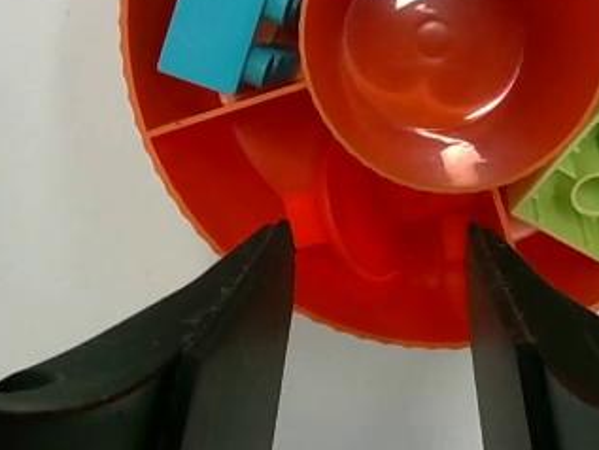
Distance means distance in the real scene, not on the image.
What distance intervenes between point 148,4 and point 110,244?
0.127 metres

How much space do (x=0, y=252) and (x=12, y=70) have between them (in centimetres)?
6.7

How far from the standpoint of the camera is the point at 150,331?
97 millimetres

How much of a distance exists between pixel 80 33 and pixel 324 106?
0.154 meters

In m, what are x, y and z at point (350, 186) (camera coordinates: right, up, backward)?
(0.015, 0.011, -0.209)

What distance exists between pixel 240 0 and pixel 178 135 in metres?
0.036

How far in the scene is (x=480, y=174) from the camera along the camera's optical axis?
0.493ft

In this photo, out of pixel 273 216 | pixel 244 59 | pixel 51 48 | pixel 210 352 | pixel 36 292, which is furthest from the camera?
pixel 36 292

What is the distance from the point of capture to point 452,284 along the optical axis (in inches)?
7.78

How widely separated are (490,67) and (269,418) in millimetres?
132

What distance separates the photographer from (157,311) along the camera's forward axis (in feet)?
0.346

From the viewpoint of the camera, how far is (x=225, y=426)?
10.9cm

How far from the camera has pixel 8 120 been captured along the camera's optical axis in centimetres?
27.8

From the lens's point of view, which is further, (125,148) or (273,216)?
(125,148)

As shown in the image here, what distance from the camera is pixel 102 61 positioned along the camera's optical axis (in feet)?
0.882

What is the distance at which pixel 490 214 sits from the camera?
0.193 meters

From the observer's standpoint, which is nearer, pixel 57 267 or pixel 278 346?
pixel 278 346

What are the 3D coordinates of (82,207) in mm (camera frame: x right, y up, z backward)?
(-77, 7, -283)

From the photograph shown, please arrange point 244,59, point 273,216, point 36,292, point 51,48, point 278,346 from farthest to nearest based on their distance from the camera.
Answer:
point 36,292
point 51,48
point 273,216
point 244,59
point 278,346

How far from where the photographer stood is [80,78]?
0.271m

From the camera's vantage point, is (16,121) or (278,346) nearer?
(278,346)

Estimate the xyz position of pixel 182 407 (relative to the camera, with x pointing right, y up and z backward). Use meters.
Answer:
(-0.013, -0.021, -0.090)

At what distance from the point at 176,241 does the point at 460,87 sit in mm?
119
